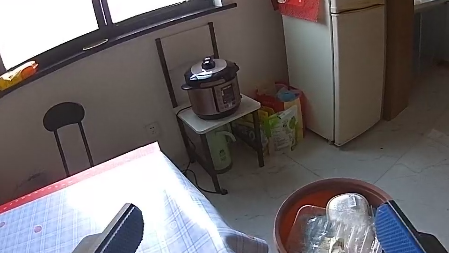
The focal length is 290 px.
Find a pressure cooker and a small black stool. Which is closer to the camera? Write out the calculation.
Pressure cooker: pixel (212, 87), depth: about 138.0 cm
Small black stool: pixel (67, 113), depth: about 115.6 cm
Depths: 115.6 < 138.0
Closer to the camera: small black stool
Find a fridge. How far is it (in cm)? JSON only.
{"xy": [334, 54], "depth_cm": 150.6}
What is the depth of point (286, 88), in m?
1.961
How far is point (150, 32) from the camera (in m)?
1.460
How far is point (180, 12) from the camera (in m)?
1.655
